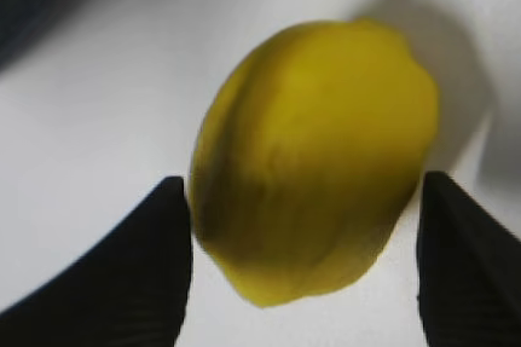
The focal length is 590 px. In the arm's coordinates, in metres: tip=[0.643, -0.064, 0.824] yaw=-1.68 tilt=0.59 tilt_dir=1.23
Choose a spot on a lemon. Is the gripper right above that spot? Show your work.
Lemon: pixel (316, 156)
Spot straight below the gripper: (383, 149)
Gap right in the picture ≈ 0.007 m (as if seen from straight overhead; perspective puts the point's pixel left of the landing spot)
Gap up in the picture ≈ 0.017 m
Picture right, in the arm's axes = (cos(yaw), sin(yaw)) = (cos(-1.68), sin(-1.68)) = (-0.109, -0.994)
Picture up, in the arm's axes = (-sin(yaw), cos(yaw)) = (0.994, -0.109)
Move = gap right × picture right + gap up × picture up = 0.007 × (-0.109, -0.994) + 0.017 × (0.994, -0.109) = (0.016, -0.009) m
Target = tip + move = (0.643, -0.064) + (0.016, -0.009) = (0.659, -0.073) m
Distance to move = √(0.016² + (-0.009)²) = 0.018 m
Lined up (within 0.02 m)? 0.018 < 0.02, so yes
